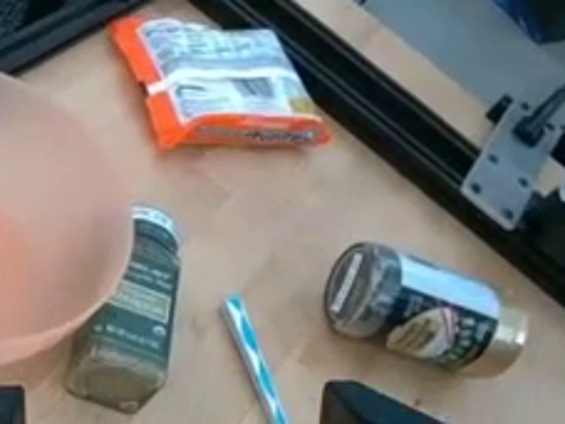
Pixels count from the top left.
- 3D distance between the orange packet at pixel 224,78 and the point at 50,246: 213 mm.
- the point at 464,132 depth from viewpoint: 765 mm.
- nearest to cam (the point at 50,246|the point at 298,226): The point at 50,246.
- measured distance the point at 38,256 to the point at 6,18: 647 mm.
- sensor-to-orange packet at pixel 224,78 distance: 584 mm.
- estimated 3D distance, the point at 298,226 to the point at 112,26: 206 mm.
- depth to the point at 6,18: 974 mm.
